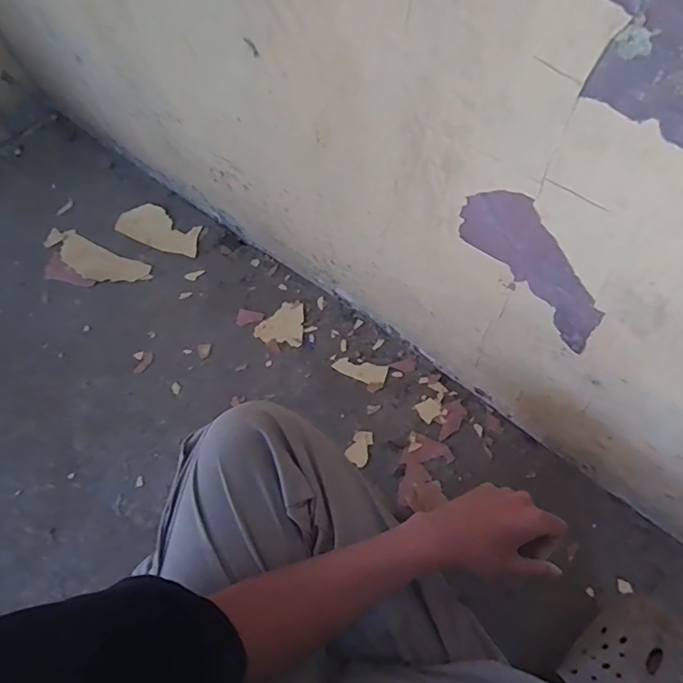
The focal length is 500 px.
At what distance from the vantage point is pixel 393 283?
67.1 cm

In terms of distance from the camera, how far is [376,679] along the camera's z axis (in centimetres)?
50.1

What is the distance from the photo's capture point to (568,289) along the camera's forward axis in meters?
0.443

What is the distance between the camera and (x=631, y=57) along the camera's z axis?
272 millimetres

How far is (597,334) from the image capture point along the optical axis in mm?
465

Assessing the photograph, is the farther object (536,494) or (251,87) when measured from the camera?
(536,494)

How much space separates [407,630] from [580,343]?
1.123ft

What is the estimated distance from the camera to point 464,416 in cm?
74.1

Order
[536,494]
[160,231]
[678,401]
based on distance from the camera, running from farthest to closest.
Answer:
1. [160,231]
2. [536,494]
3. [678,401]

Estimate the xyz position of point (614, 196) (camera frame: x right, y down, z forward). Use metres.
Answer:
(0.184, -0.098, 0.339)

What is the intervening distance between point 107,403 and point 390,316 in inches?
18.90

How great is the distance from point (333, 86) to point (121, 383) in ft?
1.981

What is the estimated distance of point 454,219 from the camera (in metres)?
0.478

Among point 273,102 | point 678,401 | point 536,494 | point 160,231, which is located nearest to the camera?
point 678,401

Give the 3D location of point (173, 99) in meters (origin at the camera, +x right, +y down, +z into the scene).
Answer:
(-0.232, -0.334, 0.695)

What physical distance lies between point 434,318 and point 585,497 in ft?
1.075

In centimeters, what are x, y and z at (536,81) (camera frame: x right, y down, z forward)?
(12.4, -16.5, 31.9)

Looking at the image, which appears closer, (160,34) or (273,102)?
(273,102)

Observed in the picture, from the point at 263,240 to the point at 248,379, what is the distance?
25.4 cm

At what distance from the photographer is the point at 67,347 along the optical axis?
2.929ft

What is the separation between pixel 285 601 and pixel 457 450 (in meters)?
0.355

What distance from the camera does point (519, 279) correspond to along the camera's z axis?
1.579ft
